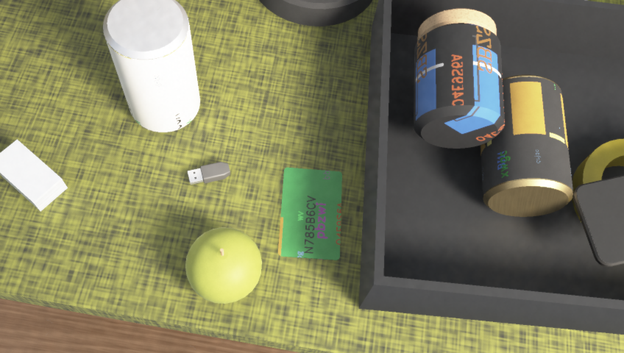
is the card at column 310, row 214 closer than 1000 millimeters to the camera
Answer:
yes
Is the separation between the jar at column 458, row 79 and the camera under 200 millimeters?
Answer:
no
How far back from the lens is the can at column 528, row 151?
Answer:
around 520 millimeters
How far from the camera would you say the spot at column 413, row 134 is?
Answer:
around 602 millimeters
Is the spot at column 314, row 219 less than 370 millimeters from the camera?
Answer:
no
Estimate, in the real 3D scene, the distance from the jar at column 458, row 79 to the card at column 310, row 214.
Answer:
around 173 millimeters
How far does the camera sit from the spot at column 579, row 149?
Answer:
around 610 millimeters
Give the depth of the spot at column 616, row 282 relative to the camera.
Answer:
around 554 millimeters
